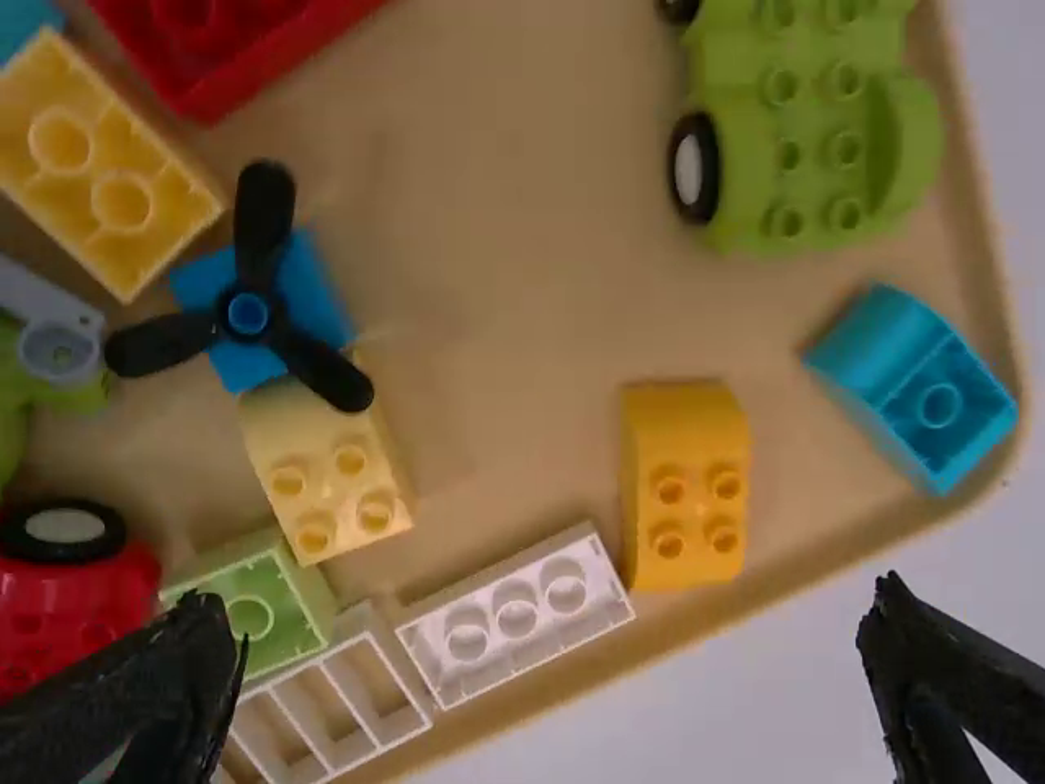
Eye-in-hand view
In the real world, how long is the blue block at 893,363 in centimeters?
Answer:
5.8
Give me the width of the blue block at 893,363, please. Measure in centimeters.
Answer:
3.6
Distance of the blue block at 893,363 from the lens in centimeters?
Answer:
17.9
